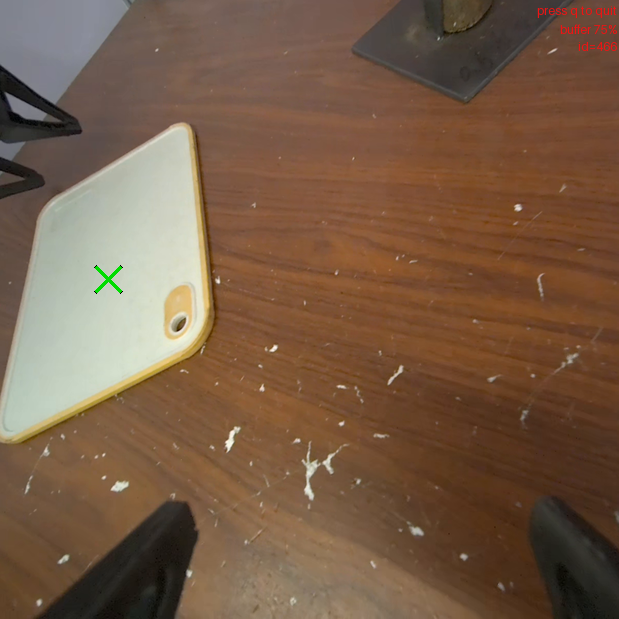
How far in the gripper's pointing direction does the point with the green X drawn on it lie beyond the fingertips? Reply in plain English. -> About 23cm, forward only.
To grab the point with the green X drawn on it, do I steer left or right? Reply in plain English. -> The answer is left.
